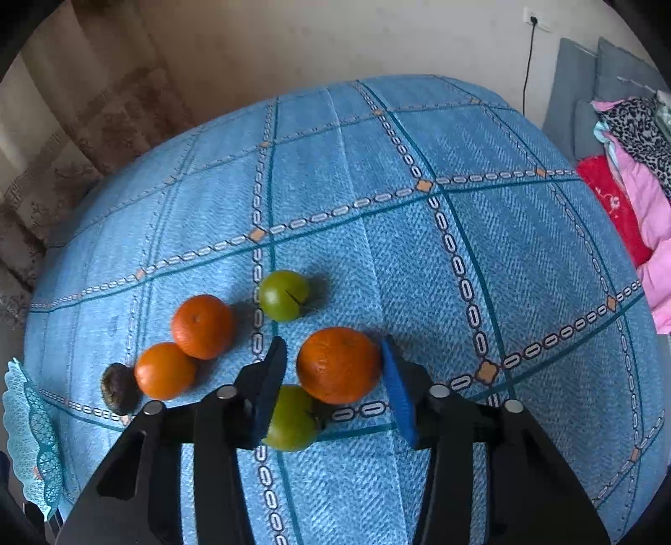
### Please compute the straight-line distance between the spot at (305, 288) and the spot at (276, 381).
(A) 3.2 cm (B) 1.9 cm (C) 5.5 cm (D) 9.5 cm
C

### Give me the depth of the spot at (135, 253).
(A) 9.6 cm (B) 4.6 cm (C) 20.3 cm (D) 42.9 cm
C

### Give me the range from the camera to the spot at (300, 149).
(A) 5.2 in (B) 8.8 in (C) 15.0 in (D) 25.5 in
B

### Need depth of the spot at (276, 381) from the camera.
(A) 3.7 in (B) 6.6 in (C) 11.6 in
A

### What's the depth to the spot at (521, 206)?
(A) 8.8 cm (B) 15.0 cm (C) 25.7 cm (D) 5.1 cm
B

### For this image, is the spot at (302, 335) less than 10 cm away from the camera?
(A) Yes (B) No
B

